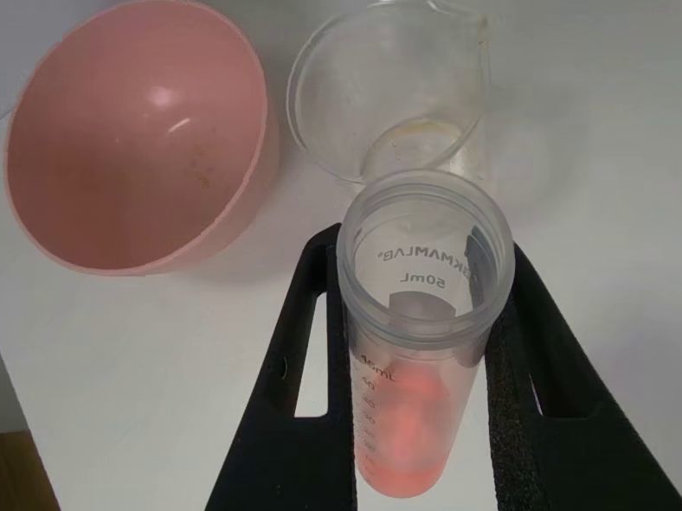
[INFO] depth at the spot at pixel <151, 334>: 34.9 cm
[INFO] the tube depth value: 10.6 cm
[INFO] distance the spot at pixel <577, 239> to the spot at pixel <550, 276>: 2.5 cm
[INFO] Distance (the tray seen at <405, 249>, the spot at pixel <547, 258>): Not found
